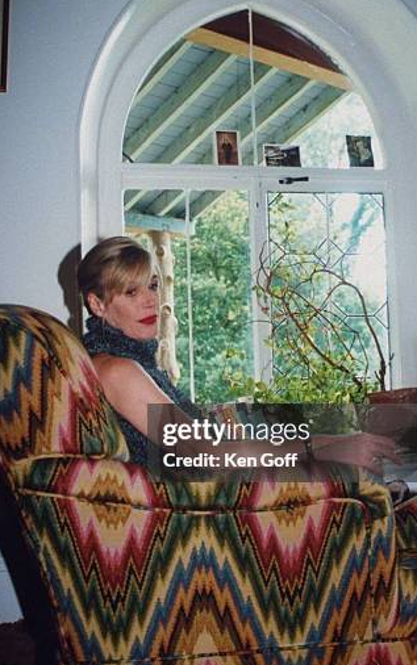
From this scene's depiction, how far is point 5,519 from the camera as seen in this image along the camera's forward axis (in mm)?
2741

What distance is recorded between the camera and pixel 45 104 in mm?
2836

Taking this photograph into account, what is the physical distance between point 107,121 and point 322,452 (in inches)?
78.9

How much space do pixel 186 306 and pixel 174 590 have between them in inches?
79.9

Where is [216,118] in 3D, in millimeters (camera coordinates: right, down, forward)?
(33, -887, 3335)

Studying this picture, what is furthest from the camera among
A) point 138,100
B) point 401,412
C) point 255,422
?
point 138,100

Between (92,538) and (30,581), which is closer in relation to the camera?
(92,538)

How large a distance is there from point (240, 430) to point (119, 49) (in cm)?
166

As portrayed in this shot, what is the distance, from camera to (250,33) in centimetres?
336

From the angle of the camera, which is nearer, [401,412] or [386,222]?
[401,412]

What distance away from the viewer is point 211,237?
3.29 meters

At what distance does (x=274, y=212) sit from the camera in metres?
3.34

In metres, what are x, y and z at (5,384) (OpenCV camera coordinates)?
(-0.32, 0.08, 1.29)

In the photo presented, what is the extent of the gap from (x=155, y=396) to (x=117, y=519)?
49 centimetres

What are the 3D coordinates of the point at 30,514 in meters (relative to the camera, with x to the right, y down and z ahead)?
(-0.28, 0.29, 1.31)

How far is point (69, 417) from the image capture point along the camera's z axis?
128cm

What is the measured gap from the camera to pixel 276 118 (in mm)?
3337

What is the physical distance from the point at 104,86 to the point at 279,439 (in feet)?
5.87

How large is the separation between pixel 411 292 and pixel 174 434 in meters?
1.89

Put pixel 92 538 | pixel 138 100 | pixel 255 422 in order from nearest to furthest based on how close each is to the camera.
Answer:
pixel 92 538, pixel 255 422, pixel 138 100

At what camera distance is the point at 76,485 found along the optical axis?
1.29 m

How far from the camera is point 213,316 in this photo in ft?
10.8
